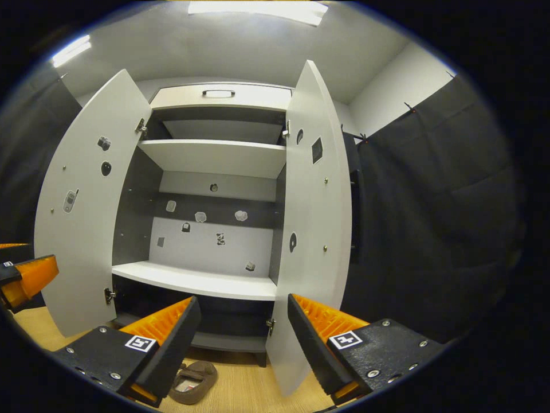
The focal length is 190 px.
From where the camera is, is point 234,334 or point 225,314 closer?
point 234,334

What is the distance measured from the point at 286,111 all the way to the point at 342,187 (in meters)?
0.463

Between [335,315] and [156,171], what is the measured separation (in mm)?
763

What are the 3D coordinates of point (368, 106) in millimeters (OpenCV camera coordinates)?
(1103, -1223, 1552)

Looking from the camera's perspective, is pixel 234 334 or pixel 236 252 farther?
pixel 236 252

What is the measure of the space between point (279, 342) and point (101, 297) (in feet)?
1.547

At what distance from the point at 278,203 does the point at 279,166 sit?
0.153 m

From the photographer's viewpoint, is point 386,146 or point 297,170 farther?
point 386,146

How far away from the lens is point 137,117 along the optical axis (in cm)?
37.7

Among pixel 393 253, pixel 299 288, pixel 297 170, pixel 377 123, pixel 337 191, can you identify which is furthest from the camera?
pixel 377 123

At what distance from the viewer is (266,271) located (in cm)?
69.8

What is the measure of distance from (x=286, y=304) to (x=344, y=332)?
0.859ft

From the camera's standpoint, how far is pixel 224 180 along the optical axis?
73.8 centimetres

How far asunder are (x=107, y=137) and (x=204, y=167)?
40.7 cm

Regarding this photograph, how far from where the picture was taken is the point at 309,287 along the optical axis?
23.6 cm

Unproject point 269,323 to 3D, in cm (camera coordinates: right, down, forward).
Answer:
(0.2, 32.4, 36.8)

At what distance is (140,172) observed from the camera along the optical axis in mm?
481

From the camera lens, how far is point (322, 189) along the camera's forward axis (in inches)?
9.96

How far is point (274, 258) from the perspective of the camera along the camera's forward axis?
2.017ft

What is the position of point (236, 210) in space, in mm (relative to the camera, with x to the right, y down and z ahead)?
(-155, 20, 726)

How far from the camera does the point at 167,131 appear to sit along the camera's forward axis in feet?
1.973

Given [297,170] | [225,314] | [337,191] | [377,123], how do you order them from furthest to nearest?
[377,123] > [225,314] > [297,170] > [337,191]

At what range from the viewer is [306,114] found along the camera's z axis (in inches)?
13.29
